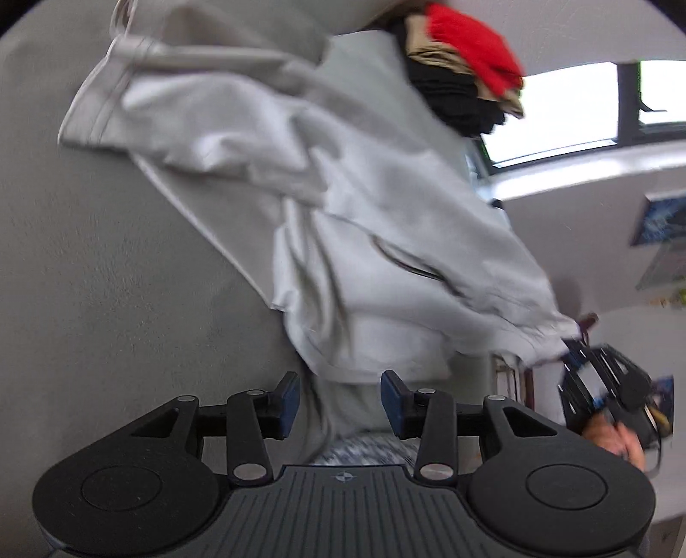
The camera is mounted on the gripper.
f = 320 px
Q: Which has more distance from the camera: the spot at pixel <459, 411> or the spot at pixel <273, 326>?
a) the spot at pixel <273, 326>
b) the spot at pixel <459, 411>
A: a) the spot at pixel <273, 326>
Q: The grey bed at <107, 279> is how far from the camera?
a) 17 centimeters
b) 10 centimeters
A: b) 10 centimeters
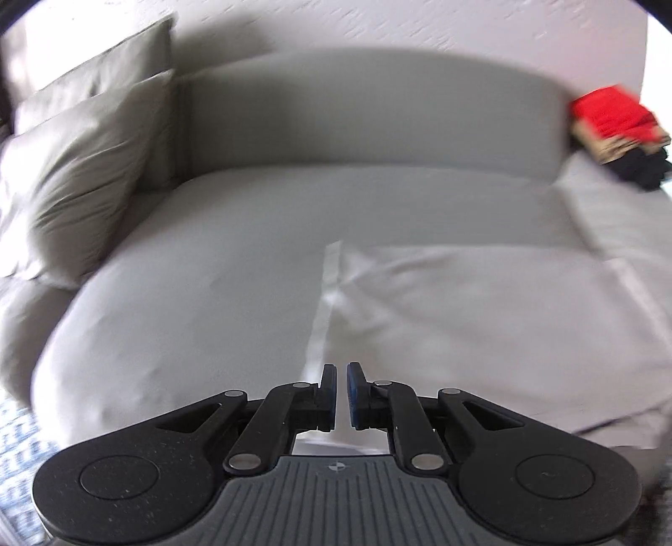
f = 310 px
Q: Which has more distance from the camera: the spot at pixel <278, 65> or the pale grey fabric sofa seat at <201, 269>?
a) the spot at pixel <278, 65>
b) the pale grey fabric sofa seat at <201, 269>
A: a) the spot at pixel <278, 65>
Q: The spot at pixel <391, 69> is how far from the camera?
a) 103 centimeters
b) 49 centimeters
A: b) 49 centimeters
